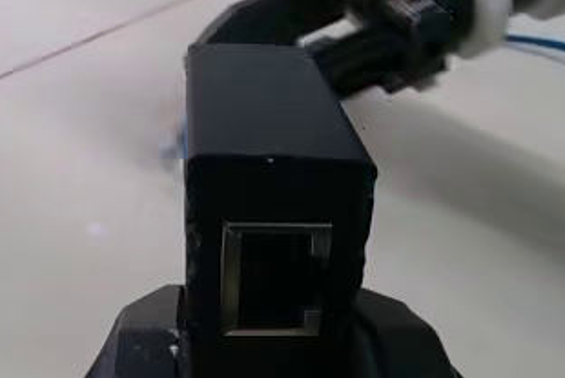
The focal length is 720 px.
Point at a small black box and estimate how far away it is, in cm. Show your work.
Position in the image: (274, 283)
Endpoints: (186, 294), (354, 294)
Apparent size = 354 - 186 = 168 px
Actual size ≈ 1.9 cm
Distance from the camera = focal length · actual size / apparent size = 720 · 1.9 / 168 = 8.1 cm
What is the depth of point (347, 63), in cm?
26.2
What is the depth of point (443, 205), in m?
0.285
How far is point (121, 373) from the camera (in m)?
0.072
